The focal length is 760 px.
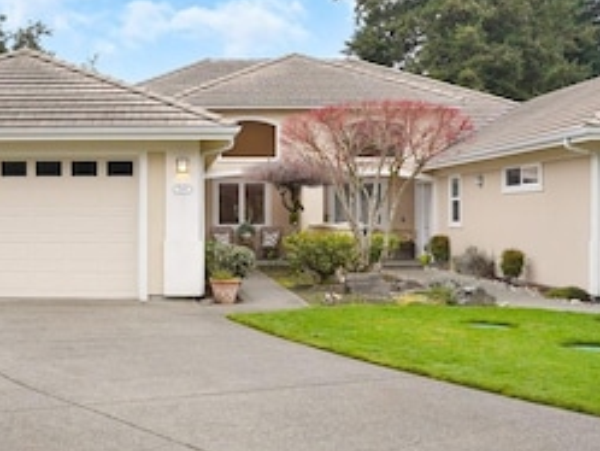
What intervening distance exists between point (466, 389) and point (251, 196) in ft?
53.8

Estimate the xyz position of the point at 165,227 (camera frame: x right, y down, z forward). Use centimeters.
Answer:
(-233, 4, 1290)

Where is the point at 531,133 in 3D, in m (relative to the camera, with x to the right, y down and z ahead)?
(4.33, -1.81, 16.40)

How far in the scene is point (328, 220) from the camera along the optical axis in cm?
2338

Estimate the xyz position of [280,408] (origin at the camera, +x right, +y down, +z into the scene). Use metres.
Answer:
(-0.19, 1.51, 6.42)

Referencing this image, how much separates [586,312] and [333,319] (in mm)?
4243

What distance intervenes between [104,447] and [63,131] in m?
8.13

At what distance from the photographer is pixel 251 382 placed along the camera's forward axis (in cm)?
734

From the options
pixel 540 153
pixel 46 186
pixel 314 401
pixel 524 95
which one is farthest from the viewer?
pixel 524 95

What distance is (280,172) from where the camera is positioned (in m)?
20.2

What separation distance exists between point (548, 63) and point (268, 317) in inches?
1152

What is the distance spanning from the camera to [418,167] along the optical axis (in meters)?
18.1

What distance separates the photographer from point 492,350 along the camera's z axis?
367 inches

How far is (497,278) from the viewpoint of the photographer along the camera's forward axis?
17775mm

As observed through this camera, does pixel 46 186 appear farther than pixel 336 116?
No

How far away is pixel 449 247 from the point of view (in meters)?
20.8

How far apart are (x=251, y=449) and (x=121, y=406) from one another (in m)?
1.47

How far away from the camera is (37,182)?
12.6 metres

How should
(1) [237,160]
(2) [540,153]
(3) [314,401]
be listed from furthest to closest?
(1) [237,160] > (2) [540,153] > (3) [314,401]

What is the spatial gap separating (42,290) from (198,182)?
333 centimetres

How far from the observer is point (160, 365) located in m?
7.88

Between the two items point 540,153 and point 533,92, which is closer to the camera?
point 540,153

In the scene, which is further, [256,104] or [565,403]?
[256,104]
